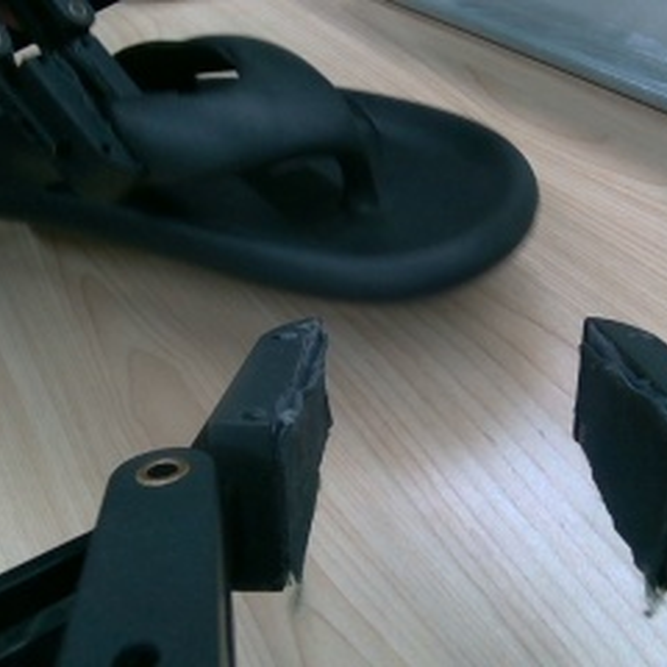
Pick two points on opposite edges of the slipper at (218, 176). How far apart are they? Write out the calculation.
Actual span ~ 7.0 cm
Edge pixels: (199, 261), (251, 39)
Span in the image = sqrt((251 - 199)**2 + (261 - 39)**2) = 228 px
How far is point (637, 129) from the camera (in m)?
0.278
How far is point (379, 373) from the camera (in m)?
0.225
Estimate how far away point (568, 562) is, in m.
0.177
